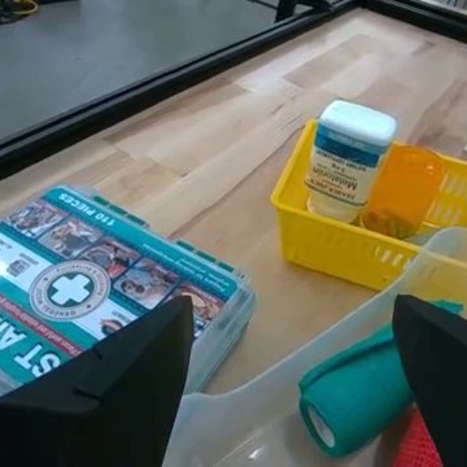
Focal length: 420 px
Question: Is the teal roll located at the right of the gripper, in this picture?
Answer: yep

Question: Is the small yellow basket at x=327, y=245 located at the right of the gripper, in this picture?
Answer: yep

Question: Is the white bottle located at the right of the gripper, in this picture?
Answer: yep

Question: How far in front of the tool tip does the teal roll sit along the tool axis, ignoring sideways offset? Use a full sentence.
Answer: Ignoring sideways offset, the teal roll is ahead of the fingertips along the gripper's axis by 6.4 centimeters.

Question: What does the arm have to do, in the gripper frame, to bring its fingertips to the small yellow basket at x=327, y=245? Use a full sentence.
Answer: The TCP reaches the small yellow basket at x=327, y=245 after a tool-frame translation of 3.3 centimeters to the right, 3.9 centimeters down and 14.8 centimeters forward.

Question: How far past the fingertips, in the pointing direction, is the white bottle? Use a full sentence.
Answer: The gripper's remaining advance to be level with the white bottle is 17.3 centimeters.

